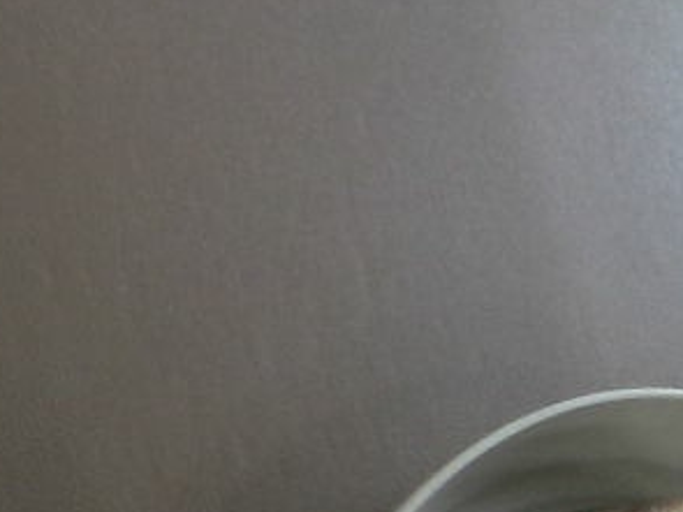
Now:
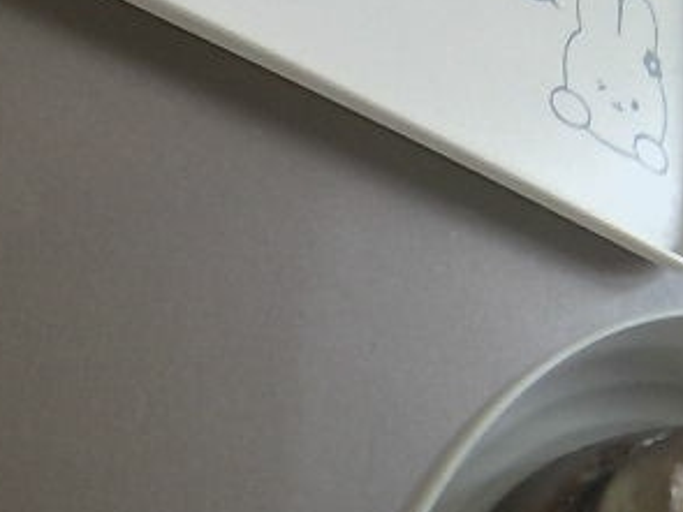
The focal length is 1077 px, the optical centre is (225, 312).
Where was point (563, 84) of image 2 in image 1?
out of view
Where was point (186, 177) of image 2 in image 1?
out of view
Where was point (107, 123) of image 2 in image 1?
out of view
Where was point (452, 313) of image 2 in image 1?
out of view
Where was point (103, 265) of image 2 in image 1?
out of view
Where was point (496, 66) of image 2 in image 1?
out of view
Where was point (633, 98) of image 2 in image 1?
out of view
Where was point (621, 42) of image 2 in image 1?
out of view
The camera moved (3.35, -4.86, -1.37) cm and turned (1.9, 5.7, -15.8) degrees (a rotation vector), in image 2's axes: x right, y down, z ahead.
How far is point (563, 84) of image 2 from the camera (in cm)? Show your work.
In image 1: out of view, so can't triangulate
Estimated depth ≈ 34.8 cm
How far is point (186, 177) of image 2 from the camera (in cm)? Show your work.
In image 1: out of view, so can't triangulate
Estimated depth ≈ 26.5 cm
